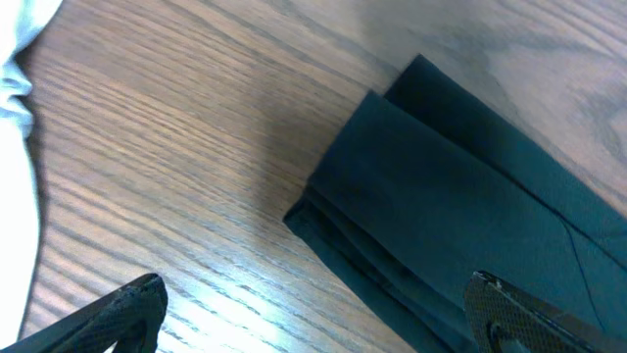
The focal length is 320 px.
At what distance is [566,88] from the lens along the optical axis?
193mm

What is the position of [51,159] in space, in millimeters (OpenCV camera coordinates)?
(-152, -10, 180)

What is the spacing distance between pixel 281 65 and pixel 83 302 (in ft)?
0.571

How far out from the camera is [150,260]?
0.177m

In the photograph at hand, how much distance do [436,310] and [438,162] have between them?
8.3 centimetres

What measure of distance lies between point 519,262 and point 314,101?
15.0 centimetres

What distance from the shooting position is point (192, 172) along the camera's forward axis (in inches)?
7.18

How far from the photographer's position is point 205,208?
0.592 ft

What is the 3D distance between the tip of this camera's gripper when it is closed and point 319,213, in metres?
0.087

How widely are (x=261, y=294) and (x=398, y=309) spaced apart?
0.077 m

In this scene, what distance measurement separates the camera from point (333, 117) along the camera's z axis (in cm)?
18.8

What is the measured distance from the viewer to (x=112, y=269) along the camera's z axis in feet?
0.576

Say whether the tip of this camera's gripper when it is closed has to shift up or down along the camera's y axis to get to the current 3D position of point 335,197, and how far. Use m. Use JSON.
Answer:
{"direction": "up", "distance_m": 0.022}

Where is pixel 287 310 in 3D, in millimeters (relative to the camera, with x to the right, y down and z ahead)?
(-16, 74, 176)

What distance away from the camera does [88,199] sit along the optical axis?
0.179m

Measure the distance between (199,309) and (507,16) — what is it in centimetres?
25.4

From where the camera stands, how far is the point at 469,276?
17.8 centimetres

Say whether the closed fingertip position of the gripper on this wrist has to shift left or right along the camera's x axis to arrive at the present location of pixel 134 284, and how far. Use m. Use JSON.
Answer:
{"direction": "left", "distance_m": 0.046}

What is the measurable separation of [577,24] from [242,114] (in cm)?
21.5

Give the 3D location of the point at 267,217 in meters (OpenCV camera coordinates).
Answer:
(-0.027, 0.023, 0.181)

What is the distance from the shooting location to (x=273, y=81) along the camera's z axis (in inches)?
7.44

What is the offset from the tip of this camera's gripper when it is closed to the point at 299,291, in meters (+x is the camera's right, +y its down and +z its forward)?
(-0.008, 0.030, 0.082)
